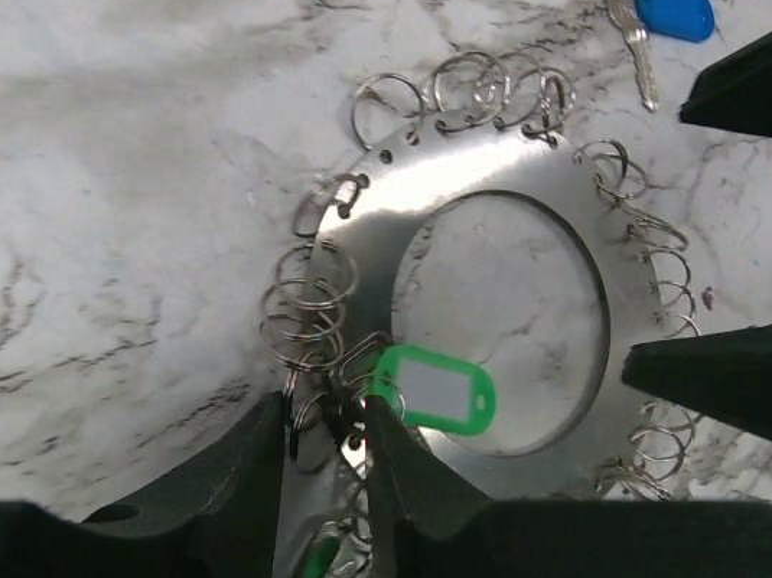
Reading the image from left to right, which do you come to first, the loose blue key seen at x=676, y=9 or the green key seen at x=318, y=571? the green key
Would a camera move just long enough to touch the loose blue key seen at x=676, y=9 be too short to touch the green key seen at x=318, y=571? no
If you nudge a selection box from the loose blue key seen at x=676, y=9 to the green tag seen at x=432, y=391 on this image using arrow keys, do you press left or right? left
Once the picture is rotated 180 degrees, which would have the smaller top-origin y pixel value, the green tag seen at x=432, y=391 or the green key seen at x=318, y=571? the green key
